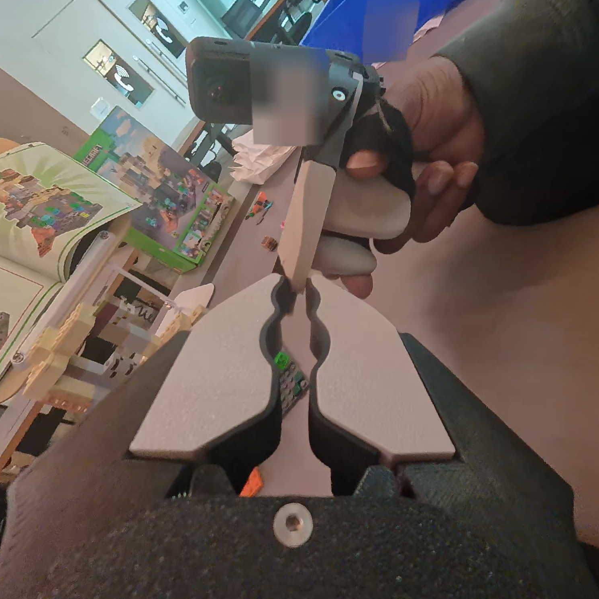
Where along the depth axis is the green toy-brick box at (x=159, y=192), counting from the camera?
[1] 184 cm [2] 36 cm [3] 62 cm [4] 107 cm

3

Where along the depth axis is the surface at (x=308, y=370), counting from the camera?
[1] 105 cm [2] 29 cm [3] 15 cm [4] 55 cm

2

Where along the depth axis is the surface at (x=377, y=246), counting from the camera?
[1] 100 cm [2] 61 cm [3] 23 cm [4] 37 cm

3

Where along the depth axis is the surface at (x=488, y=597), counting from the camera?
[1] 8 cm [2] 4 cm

2

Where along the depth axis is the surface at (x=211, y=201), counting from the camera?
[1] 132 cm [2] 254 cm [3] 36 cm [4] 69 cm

4

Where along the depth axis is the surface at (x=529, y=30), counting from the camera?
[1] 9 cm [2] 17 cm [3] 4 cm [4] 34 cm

2

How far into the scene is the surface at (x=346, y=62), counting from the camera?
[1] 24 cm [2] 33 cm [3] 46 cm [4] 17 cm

4

